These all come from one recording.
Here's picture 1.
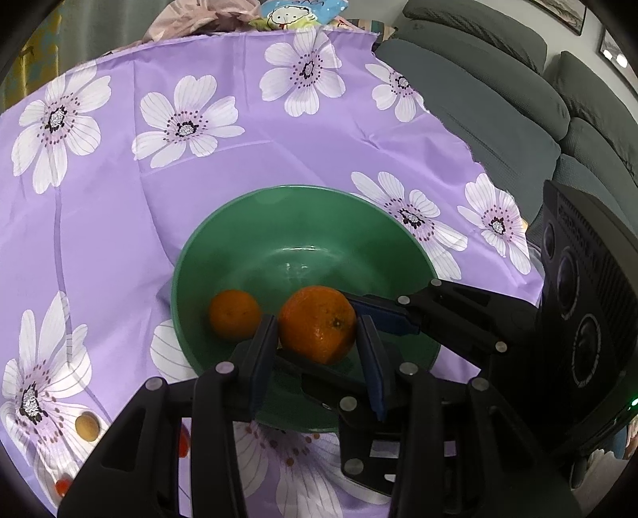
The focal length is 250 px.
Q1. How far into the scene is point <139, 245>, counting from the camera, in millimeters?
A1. 219

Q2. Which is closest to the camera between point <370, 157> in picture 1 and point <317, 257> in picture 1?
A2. point <317, 257> in picture 1

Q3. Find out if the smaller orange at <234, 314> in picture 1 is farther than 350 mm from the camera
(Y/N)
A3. N

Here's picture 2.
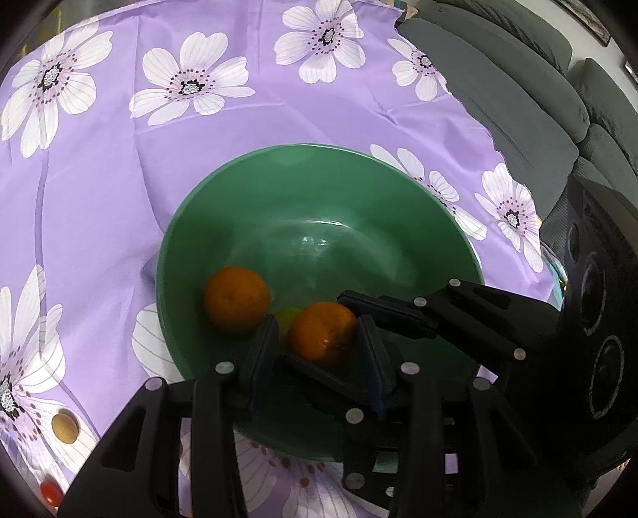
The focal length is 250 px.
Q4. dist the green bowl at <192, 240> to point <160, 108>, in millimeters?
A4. 324

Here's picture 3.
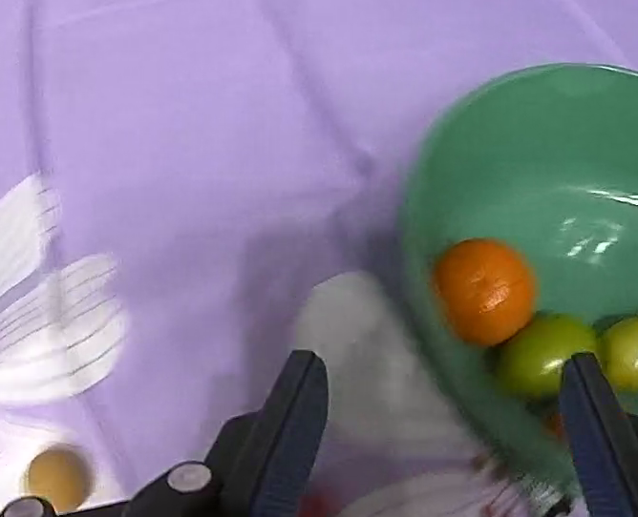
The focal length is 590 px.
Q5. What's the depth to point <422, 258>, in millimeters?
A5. 187

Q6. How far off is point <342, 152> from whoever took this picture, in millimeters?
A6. 286

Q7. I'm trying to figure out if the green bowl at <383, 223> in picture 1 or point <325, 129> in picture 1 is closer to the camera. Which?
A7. green bowl at <383, 223> in picture 1

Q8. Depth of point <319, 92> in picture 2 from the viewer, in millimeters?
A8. 430

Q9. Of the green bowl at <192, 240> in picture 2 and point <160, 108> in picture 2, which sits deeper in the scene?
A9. point <160, 108> in picture 2

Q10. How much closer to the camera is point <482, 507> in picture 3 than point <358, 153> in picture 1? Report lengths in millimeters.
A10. 298

